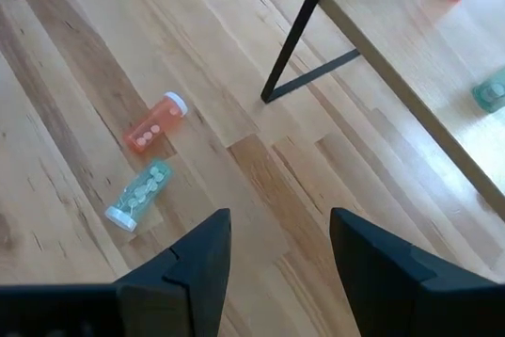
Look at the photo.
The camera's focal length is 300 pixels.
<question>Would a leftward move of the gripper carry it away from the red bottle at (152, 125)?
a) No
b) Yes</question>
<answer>a)</answer>
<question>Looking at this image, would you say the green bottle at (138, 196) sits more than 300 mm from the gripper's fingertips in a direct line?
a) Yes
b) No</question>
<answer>b)</answer>
